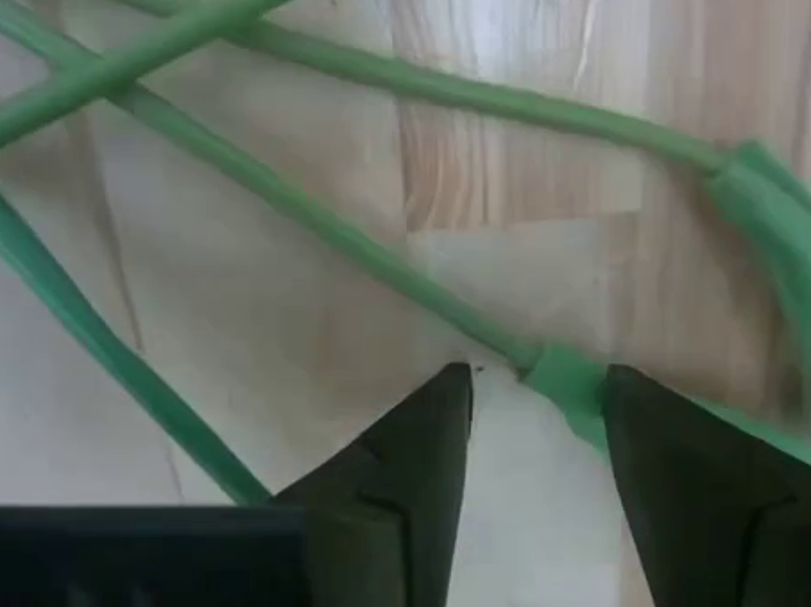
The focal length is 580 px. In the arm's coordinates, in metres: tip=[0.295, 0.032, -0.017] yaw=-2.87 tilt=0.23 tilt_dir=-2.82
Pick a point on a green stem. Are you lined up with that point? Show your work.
Green stem: pixel (344, 237)
Where the gripper would land: (535, 385)
Gap right in the image: about -0.033 m
Gap up in the image: about 0.032 m
Image right, in the arm's axes = (cos(yaw), sin(yaw)) = (cos(-2.87), sin(-2.87)) = (-0.963, -0.268)
Image up, in the arm's axes = (-sin(yaw), cos(yaw)) = (0.268, -0.963)
Move = gap right * image right + gap up * image up = -0.033 * (-0.963, -0.268) + 0.032 * (0.268, -0.963) = (0.040, -0.022) m
New position = tip + move = (0.295, 0.032) + (0.040, -0.022) = (0.335, 0.010) m
Distance to move = sqrt(0.040^2 + (-0.022)^2) = 0.046 m
Lined up (within 0.02 m)? 0.046 >= 0.02, so no
